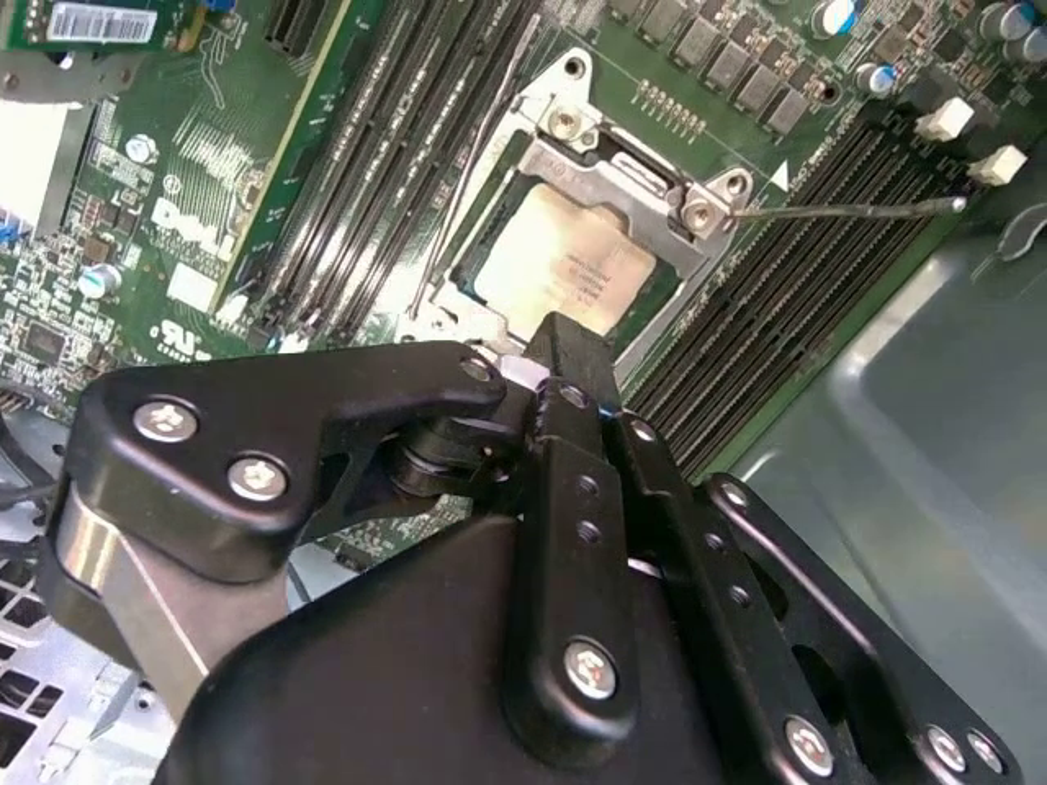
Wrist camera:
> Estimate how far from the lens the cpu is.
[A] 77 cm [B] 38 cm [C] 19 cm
[C] 19 cm
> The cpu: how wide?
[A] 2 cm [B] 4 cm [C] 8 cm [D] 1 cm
[B] 4 cm
